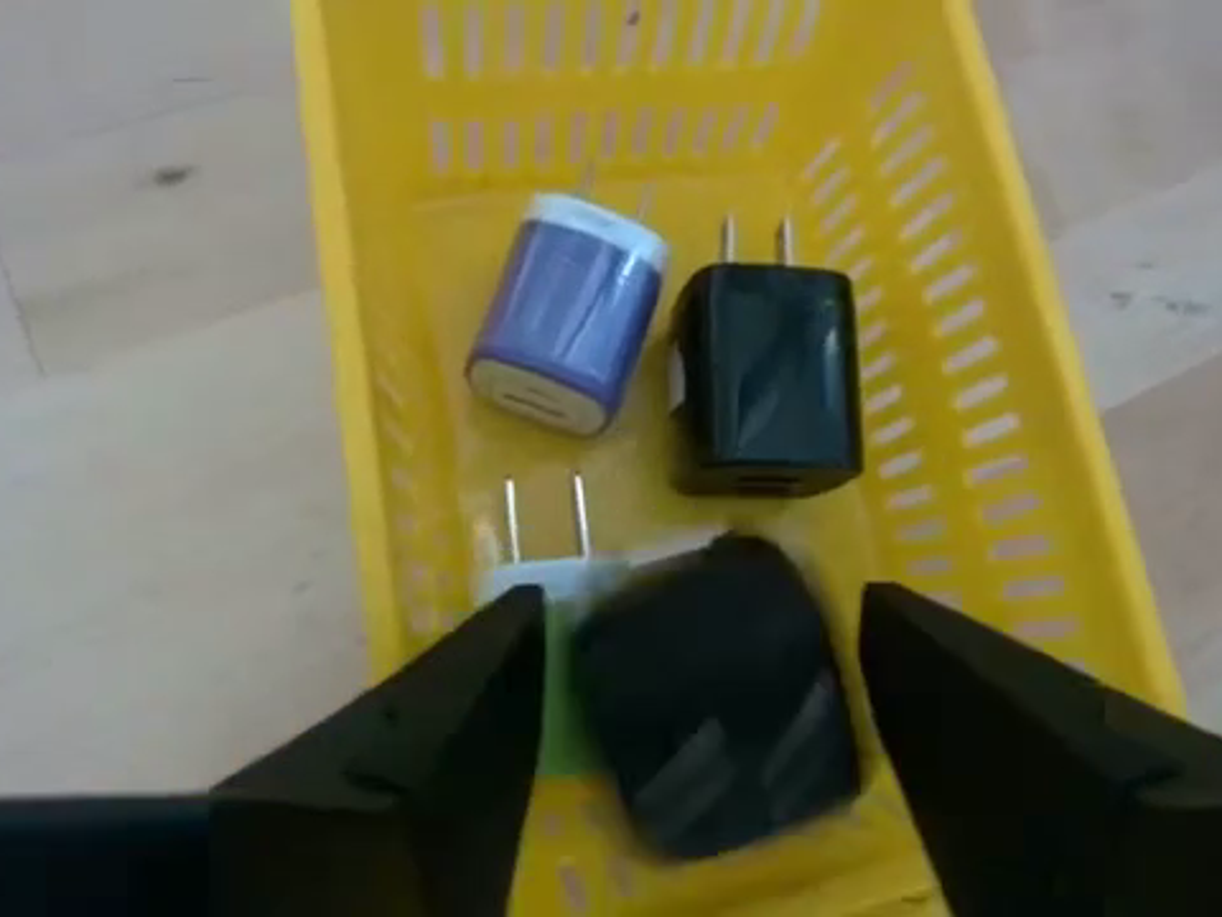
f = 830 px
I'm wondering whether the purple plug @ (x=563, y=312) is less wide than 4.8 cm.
Yes.
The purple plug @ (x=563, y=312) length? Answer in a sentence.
It comes to about 4.2 cm.
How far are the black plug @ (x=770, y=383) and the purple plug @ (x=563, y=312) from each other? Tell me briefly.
About 3.9 cm, straight-line.
